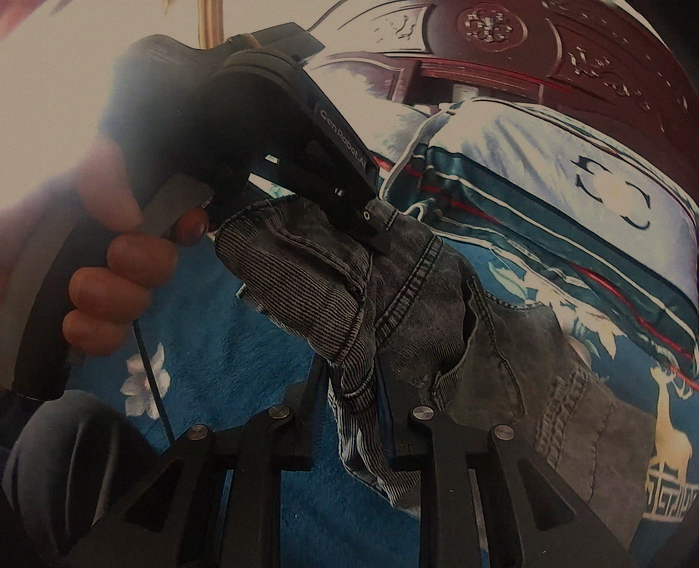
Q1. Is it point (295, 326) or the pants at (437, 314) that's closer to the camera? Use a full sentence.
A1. Between point (295, 326) and the pants at (437, 314), the one that comes first in depth is point (295, 326).

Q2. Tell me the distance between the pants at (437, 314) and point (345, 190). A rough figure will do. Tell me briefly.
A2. The pants at (437, 314) and point (345, 190) are 3 inches apart.

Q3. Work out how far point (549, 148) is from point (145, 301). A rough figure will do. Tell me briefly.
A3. The Euclidean distance from point (549, 148) to point (145, 301) measures 22 inches.

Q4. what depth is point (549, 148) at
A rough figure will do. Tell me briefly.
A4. The camera is separated from point (549, 148) by 13 inches.

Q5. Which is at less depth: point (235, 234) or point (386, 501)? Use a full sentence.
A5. Between point (235, 234) and point (386, 501), the one closer to the camera is point (235, 234).

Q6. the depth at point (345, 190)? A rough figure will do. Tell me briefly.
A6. Measured from the camera, point (345, 190) is 5 inches away.

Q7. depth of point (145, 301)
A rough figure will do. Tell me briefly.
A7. The image puts point (145, 301) at a depth of 3 inches.

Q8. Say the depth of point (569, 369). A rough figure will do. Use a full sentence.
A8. From the viewpoint of this photo, point (569, 369) is 7 inches away.

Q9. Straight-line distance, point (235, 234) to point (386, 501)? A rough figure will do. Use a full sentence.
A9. Measured in 3D, the distance from point (235, 234) to point (386, 501) is 7 inches.

